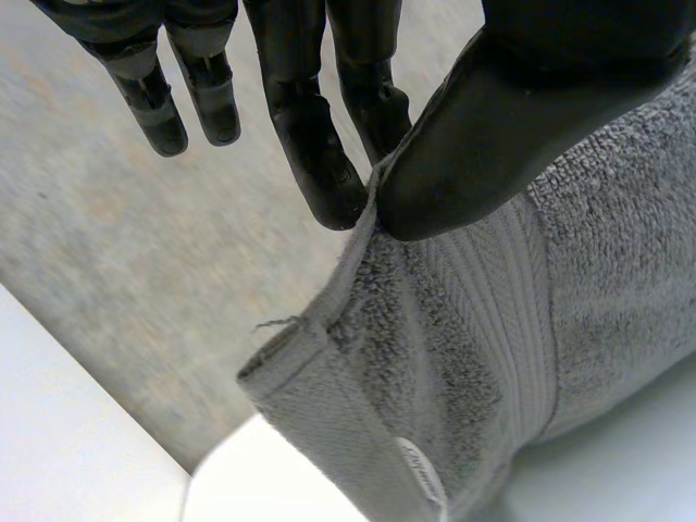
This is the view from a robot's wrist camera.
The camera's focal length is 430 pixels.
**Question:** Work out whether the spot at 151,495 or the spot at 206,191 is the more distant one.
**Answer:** the spot at 206,191

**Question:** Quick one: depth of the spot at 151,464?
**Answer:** approximately 61.9 centimetres

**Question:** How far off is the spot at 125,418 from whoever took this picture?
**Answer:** approximately 65.3 centimetres

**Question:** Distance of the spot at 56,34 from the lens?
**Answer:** approximately 61.2 centimetres

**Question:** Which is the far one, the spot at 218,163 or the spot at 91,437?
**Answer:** the spot at 218,163

